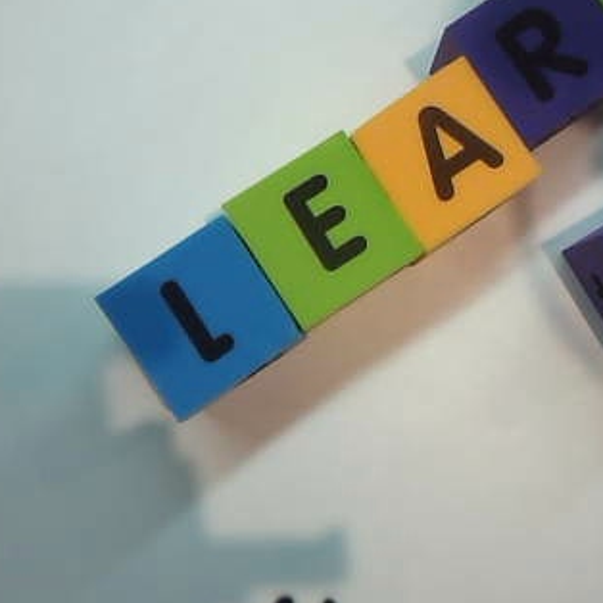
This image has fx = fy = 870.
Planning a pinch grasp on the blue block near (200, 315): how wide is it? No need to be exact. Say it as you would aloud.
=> forty-nine millimetres
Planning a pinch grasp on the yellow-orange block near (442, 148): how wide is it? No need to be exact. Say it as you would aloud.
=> forty-eight millimetres
